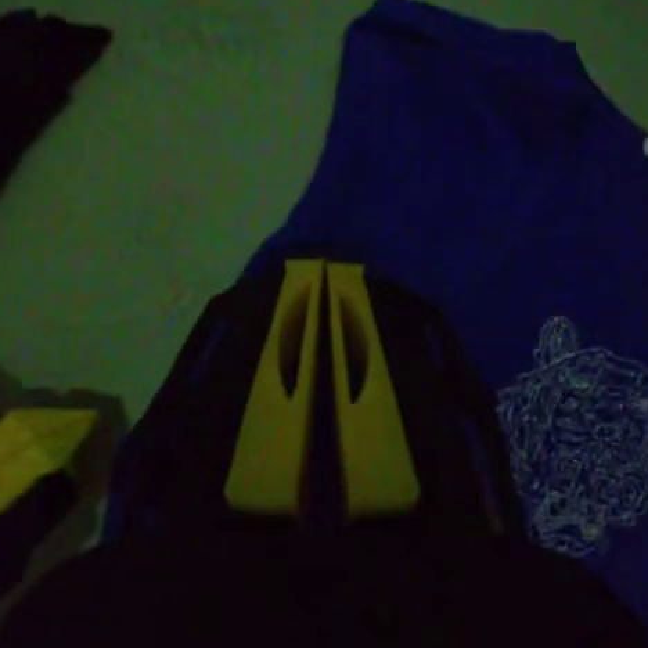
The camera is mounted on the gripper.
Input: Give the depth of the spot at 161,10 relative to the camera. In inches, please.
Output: That's 8.0 inches.
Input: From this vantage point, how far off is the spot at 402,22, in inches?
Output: It's roughly 7.7 inches from the lens.
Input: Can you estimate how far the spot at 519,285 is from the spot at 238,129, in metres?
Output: It's about 0.171 metres.
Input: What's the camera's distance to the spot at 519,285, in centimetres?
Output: I'd say 18.5 centimetres.
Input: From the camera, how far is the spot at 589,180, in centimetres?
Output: Roughly 19.1 centimetres.
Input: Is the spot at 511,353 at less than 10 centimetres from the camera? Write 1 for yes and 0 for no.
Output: 0
